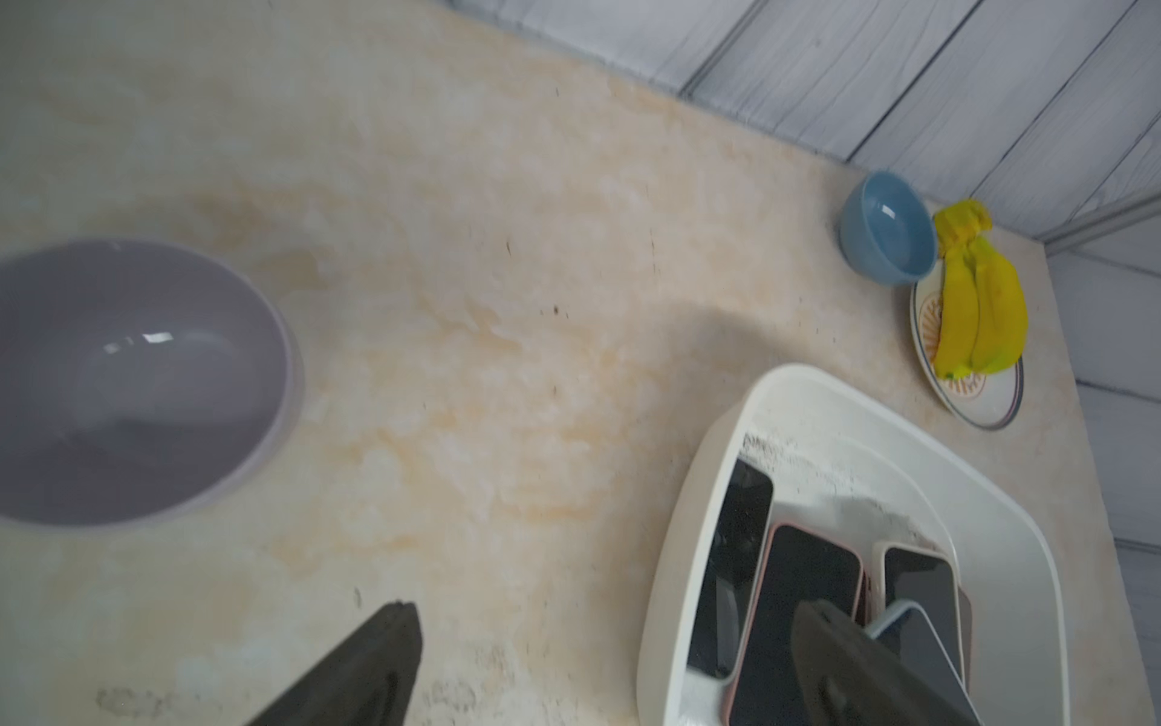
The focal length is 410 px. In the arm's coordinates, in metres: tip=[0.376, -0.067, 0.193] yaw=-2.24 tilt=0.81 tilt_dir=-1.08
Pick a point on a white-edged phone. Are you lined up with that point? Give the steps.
White-edged phone: pixel (913, 573)
Spot straight below the gripper: (485, 541)
Error right in the picture: about 0.346 m
Error up in the picture: about -0.034 m
Picture right, in the arm's axes = (cos(yaw), sin(yaw)) = (cos(-2.24), sin(-2.24)) = (-0.620, -0.784)
Picture up, in the arm's axes = (-sin(yaw), cos(yaw)) = (0.784, -0.620)
Move = error right * picture right + error up * picture up = 0.346 * (-0.620, -0.784) + (-0.034) * (0.784, -0.620) = (-0.241, -0.250) m
Target = tip + move = (0.376, -0.067) + (-0.241, -0.250) = (0.135, -0.317) m
Length of the move = sqrt((-0.241)^2 + (-0.250)^2) = 0.347 m
Lined up (within 0.02 m)? 0.347 >= 0.02, so no
